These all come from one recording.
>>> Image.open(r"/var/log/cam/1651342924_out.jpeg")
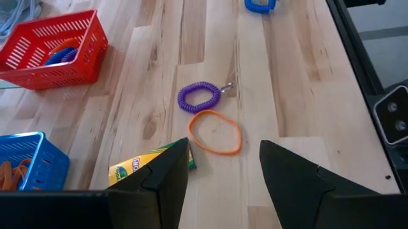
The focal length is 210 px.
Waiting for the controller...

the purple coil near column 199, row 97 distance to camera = 270 millimeters
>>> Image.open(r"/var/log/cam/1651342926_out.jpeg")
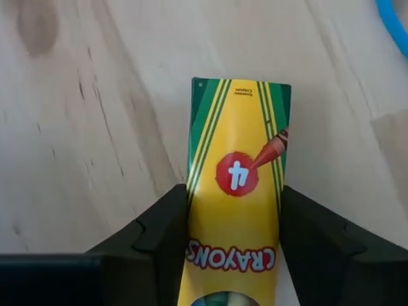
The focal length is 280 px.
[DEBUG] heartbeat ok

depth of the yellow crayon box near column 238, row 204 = 86 millimeters
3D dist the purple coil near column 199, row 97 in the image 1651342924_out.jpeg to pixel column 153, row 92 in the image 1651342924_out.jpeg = 69 millimeters
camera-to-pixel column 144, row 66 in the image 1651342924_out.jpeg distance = 318 millimeters
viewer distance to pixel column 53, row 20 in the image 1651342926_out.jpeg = 102 millimeters
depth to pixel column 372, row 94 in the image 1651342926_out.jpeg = 104 millimeters
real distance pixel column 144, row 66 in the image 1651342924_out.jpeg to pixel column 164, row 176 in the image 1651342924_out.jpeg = 281 millimeters
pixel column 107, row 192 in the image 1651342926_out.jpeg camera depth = 101 millimeters
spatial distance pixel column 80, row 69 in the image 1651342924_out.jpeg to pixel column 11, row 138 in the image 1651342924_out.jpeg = 117 millimeters
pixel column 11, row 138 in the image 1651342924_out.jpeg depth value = 227 millimeters
